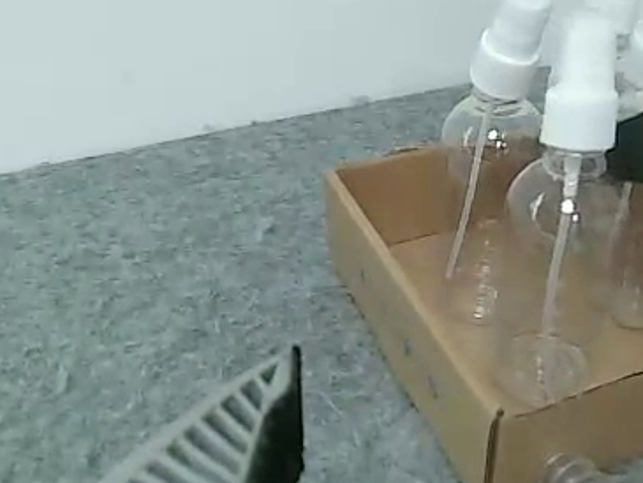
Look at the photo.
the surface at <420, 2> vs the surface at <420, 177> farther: surface at <420, 2>
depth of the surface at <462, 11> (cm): 56.6
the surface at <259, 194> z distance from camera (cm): 48.3
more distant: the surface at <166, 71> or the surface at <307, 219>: surface at <166, 71>
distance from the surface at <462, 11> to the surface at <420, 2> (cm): 3.5
